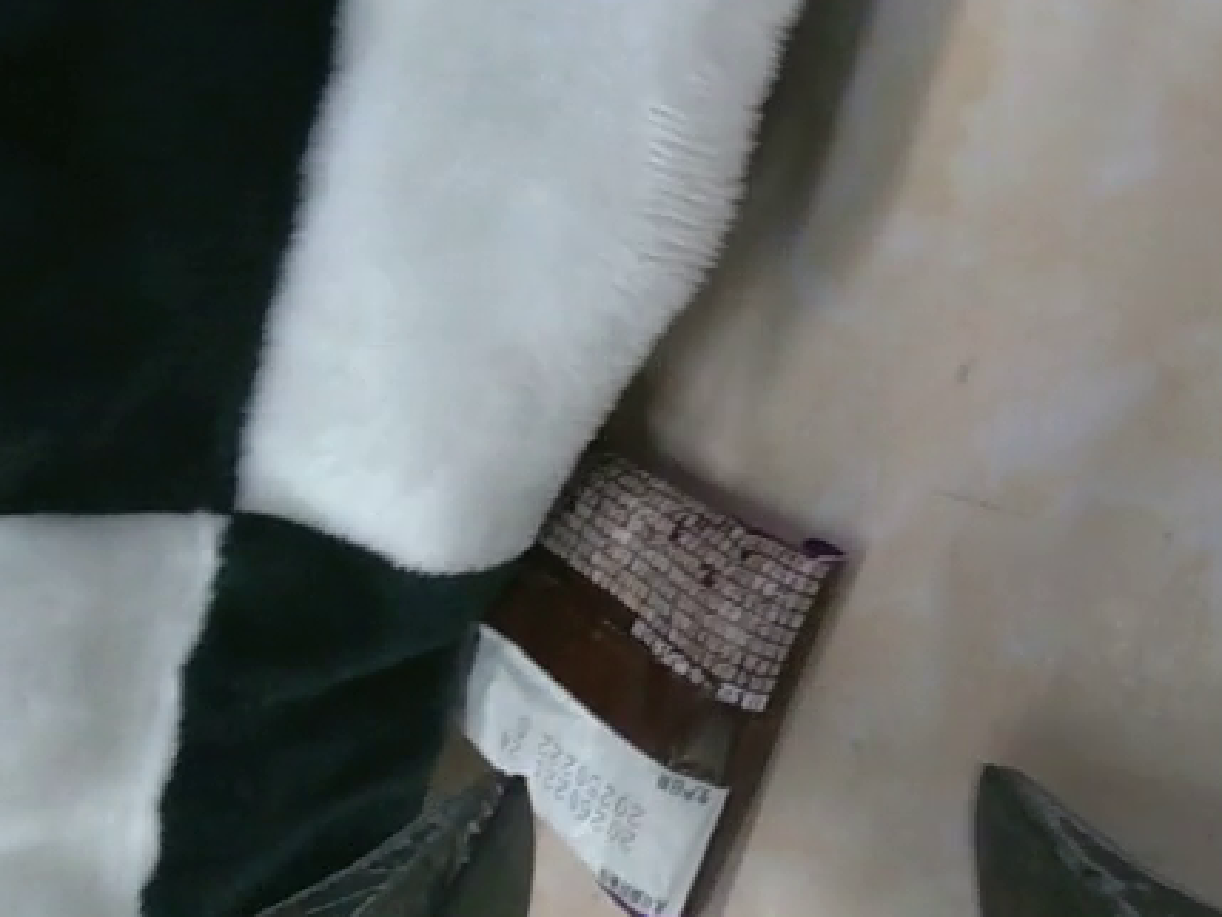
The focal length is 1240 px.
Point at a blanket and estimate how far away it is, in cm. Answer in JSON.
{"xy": [143, 254], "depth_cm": 12.6}
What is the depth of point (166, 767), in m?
0.16
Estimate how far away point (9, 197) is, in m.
0.12
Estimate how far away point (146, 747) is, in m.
0.16
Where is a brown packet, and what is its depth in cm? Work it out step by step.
Pixel: (648, 633)
Edges: (565, 838), (709, 503)
Span in pixels = √((709 − 565)² + (838 − 503)²) = 365 px
True span ≈ 5.3 cm
Distance from the camera = focal length × true span / span in pixels = 1240 × 5.3 / 365 = 18.0 cm
